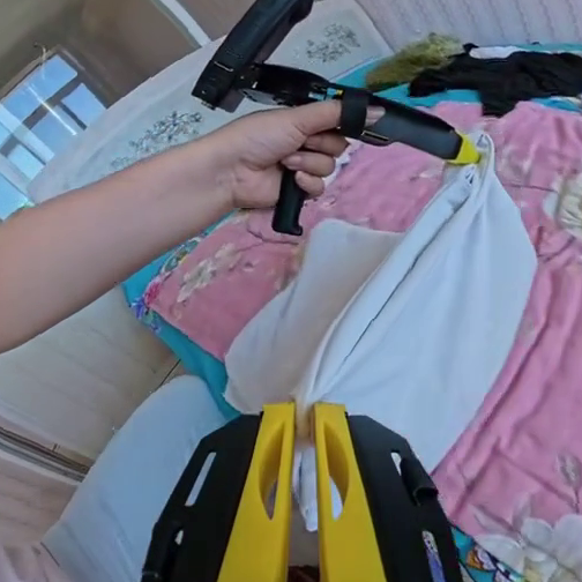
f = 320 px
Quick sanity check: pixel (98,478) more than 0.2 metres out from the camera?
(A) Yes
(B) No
A
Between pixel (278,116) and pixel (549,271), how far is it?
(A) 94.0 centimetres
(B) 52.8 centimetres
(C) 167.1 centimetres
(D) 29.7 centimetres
D
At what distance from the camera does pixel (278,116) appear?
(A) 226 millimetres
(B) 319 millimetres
A
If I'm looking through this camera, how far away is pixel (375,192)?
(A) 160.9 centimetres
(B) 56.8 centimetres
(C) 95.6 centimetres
B
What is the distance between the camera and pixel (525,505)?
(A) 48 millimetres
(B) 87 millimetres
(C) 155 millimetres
C
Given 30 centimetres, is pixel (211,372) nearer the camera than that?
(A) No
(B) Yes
A
